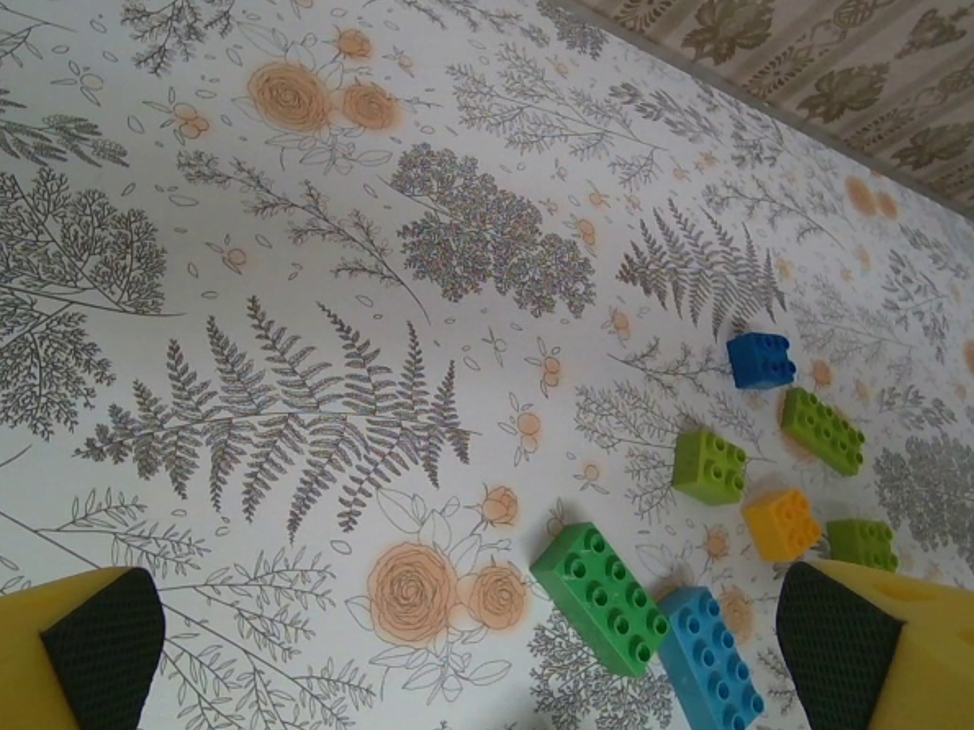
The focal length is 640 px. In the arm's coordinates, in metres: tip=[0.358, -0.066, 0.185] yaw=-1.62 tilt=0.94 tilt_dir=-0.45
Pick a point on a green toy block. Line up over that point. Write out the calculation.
Green toy block: pixel (586, 580)
Spot straight below the gripper: (248, 612)
Error right in the image ≈ 0.141 m
Error up in the image ≈ 0.013 m
Image right, in the arm's axes = (cos(yaw), sin(yaw)) = (cos(-1.62), sin(-1.62)) = (-0.049, -0.999)
Image up, in the arm's axes = (-sin(yaw), cos(yaw)) = (0.999, -0.049)
Move = error right * image right + error up * image up = 0.141 * (-0.049, -0.999) + 0.013 * (0.999, -0.049) = (0.006, -0.141) m
Target = tip + move = (0.358, -0.066) + (0.006, -0.141) = (0.364, -0.207) m
Distance to move = sqrt(0.006^2 + (-0.141)^2) = 0.141 m
Already lined up (within 0.02 m)? 0.141 >= 0.02, so no
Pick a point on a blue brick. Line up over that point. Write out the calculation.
Blue brick: pixel (709, 678)
Spot straight below the gripper: (248, 612)
Error right in the image ≈ 0.211 m
Error up in the image ≈ -0.031 m
Image right, in the arm's axes = (cos(yaw), sin(yaw)) = (cos(-1.62), sin(-1.62)) = (-0.049, -0.999)
Image up, in the arm's axes = (-sin(yaw), cos(yaw)) = (0.999, -0.049)
Move = error right * image right + error up * image up = 0.211 * (-0.049, -0.999) + (-0.031) * (0.999, -0.049) = (-0.041, -0.209) m
Target = tip + move = (0.358, -0.066) + (-0.041, -0.209) = (0.317, -0.275) m
Distance to move = sqrt((-0.041)^2 + (-0.209)^2) = 0.213 m
Already lined up (within 0.02 m)? 0.213 >= 0.02, so no
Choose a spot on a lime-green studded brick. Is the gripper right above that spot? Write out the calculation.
Lime-green studded brick: pixel (709, 465)
Spot straight below the gripper: (248, 612)
Error right in the image ≈ 0.225 m
Error up in the image ≈ 0.071 m
Image right, in the arm's axes = (cos(yaw), sin(yaw)) = (cos(-1.62), sin(-1.62)) = (-0.049, -0.999)
Image up, in the arm's axes = (-sin(yaw), cos(yaw)) = (0.999, -0.049)
Move = error right * image right + error up * image up = 0.225 * (-0.049, -0.999) + 0.071 * (0.999, -0.049) = (0.060, -0.228) m
Target = tip + move = (0.358, -0.066) + (0.060, -0.228) = (0.418, -0.294) m
Distance to move = sqrt(0.060^2 + (-0.228)^2) = 0.236 m
Lined up (within 0.02 m)? 0.236 >= 0.02, so no
